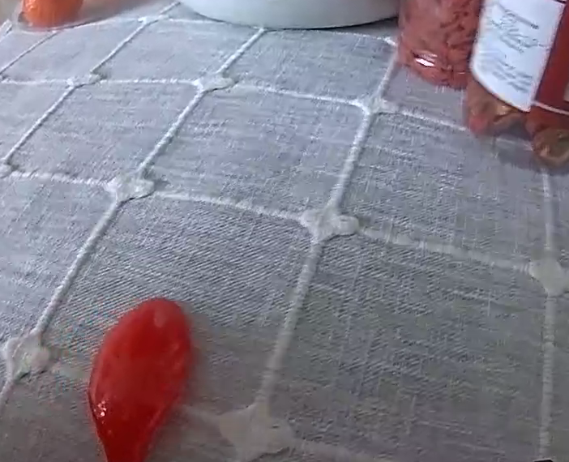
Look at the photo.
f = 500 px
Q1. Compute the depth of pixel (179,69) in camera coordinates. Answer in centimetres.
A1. roughly 22.8 centimetres

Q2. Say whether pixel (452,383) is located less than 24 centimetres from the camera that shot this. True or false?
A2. true

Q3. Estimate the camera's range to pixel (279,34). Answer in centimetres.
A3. roughly 24.9 centimetres

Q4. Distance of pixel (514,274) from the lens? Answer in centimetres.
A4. roughly 13.9 centimetres

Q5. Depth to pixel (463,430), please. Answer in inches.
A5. roughly 4.3 inches

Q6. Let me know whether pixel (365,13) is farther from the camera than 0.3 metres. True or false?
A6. false

